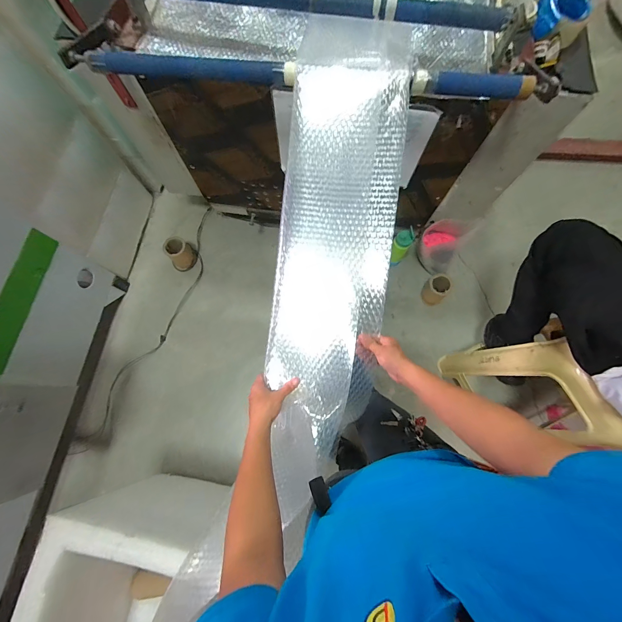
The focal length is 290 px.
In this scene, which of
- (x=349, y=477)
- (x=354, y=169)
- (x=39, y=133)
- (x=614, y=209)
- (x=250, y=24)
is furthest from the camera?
(x=614, y=209)

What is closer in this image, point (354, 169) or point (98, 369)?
point (354, 169)

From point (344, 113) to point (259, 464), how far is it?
627mm

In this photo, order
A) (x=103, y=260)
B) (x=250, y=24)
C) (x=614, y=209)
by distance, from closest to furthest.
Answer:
(x=250, y=24) < (x=103, y=260) < (x=614, y=209)

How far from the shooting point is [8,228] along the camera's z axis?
34.30 inches

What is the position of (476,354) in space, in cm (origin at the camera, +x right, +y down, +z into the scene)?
(59.3, 15.7, 103.8)

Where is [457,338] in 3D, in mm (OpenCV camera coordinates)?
(653, 124, 1288)

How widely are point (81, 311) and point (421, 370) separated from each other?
4.280 feet

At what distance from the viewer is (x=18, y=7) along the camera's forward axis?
0.77 metres

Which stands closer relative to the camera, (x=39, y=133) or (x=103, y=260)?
(x=39, y=133)

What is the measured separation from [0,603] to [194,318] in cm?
116.8

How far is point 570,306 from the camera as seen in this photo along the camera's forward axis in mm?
658

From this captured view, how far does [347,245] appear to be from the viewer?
56.3 cm

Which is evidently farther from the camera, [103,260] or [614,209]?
[614,209]

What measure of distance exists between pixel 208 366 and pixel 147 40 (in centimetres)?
115.2

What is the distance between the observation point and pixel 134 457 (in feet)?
3.84

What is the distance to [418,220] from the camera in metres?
1.13

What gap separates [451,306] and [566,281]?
1.947 ft

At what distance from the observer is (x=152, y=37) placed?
701 millimetres

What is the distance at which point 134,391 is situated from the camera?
126.0 cm

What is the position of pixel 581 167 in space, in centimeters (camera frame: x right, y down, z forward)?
(133.9, -71.0, 143.1)

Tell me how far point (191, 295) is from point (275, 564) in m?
1.26

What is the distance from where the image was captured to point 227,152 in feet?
3.28
